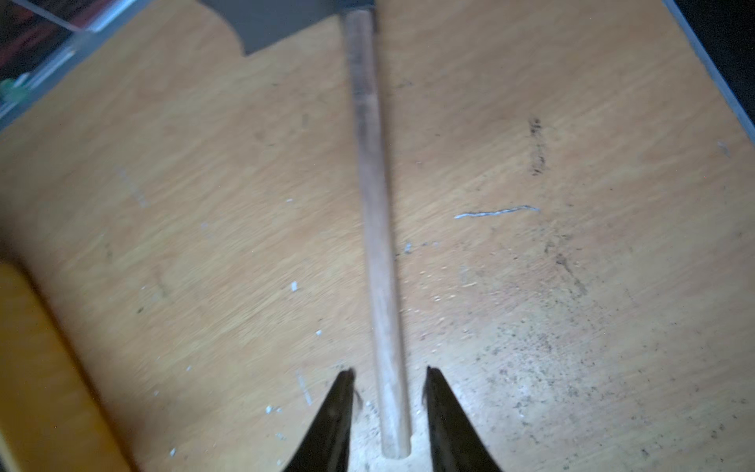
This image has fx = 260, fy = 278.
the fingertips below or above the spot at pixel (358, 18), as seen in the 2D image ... Below.
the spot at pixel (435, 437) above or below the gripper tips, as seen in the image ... Below.
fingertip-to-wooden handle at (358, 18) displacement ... Left 2 cm, up 14 cm, forward 19 cm.
